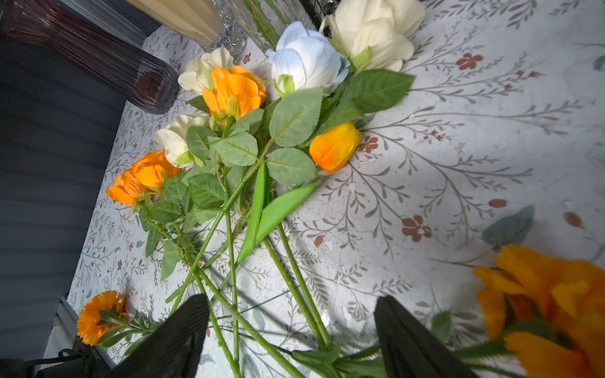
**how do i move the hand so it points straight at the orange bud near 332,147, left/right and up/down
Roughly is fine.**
right: 0.03 m, then up: 0.04 m

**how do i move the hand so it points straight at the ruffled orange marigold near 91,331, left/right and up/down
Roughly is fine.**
left: 0.30 m, then down: 0.23 m

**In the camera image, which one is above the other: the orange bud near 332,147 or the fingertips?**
the orange bud near 332,147

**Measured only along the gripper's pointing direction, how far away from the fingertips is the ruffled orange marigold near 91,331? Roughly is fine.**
0.12 m

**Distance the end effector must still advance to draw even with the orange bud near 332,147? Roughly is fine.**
0.11 m

